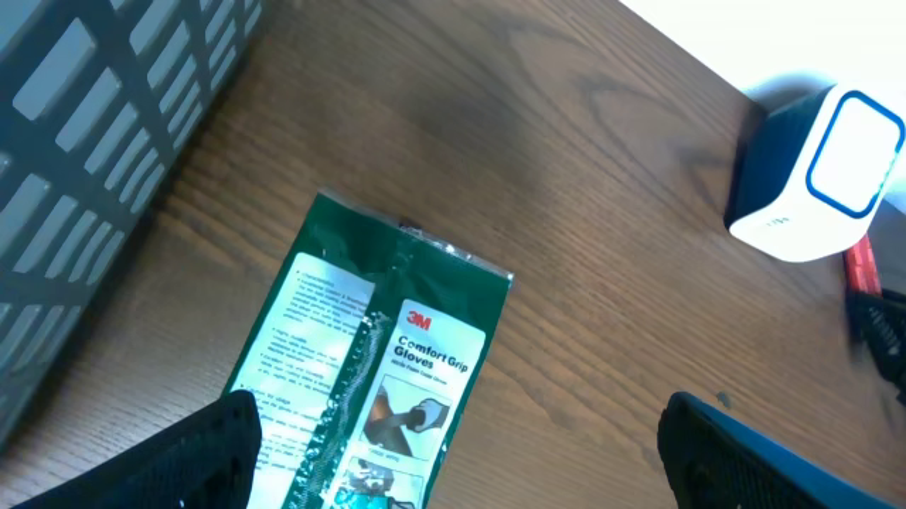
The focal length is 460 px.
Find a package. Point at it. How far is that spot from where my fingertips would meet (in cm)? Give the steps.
Where the fingertips would meet: at (451, 417), depth: about 9.5 cm
Package: at (363, 355), depth: about 26.6 cm
Forward = object depth - fingertip depth = 26.6 - 9.5 = 17.1 cm
Right of the fingertips: about -5.3 cm
Down from the fingertips: about 2.5 cm
Distance = sqrt(forward^2 + right^2 + down^2) = sqrt(17.1^2 + (-5.3)^2 + 2.5^2) = 18.1 cm
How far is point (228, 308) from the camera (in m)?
0.26
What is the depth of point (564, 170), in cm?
35.2
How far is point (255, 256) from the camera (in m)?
0.27
